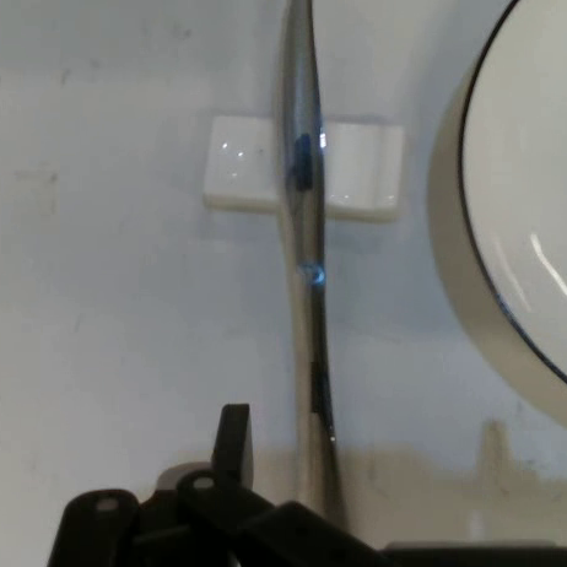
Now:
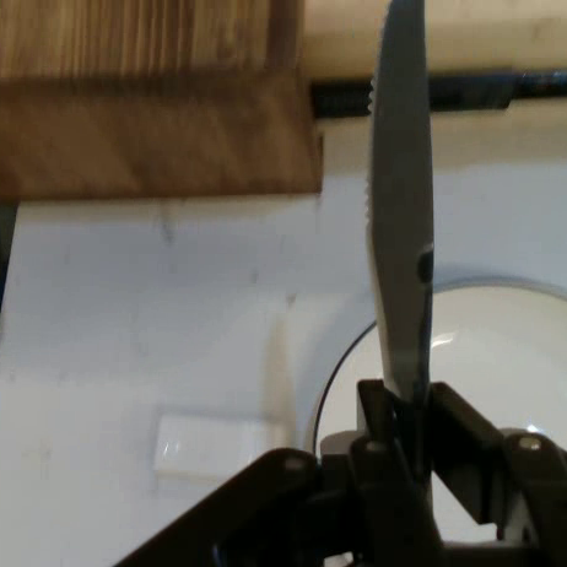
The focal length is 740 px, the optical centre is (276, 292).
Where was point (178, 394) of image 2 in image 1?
[237, 94]
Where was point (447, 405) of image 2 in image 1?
on the gripper
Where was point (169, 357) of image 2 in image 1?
[223, 40]
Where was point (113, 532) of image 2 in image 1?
[150, 286]
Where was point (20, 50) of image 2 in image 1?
out of view
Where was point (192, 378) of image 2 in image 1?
[257, 70]
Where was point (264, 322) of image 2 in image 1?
out of view
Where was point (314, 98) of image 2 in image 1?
out of view
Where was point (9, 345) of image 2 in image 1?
out of view
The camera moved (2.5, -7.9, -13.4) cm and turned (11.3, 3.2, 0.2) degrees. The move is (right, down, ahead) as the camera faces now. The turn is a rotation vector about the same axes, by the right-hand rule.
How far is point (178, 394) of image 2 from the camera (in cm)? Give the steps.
Same point in image 1: (237, 94)
Lens distortion: small
With the camera's turn undone = (237, 94) rotated by (-11.3, -3.2, -0.2) degrees = (197, 244)
Parallax in y = 244 - 394 = -150 px
Pixels from centre = 244 - 292 = -48 px
Depth = (focal length * move down - pixels from centre * move ahead) / parallax = (740 * (-7.9) - (-48) * (-13.4)) / (-150) = (-5846 - 643.2) / (-150) = -6489.2 / (-150) = 43.3 cm
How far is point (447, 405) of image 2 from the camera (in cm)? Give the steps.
Same point in image 1: it moves with the camera, so can't triangulate
Estimated depth ≈ 16.0 cm
